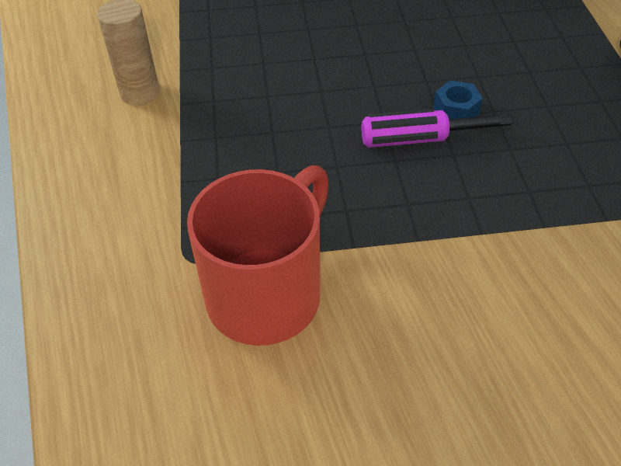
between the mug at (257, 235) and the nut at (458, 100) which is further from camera nut
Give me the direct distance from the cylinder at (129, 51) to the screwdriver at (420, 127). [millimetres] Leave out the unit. 230
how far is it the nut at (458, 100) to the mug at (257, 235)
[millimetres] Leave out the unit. 221
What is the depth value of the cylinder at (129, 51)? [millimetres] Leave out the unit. 541
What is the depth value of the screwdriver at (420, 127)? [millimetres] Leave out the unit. 528
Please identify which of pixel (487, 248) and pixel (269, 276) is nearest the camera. pixel (269, 276)
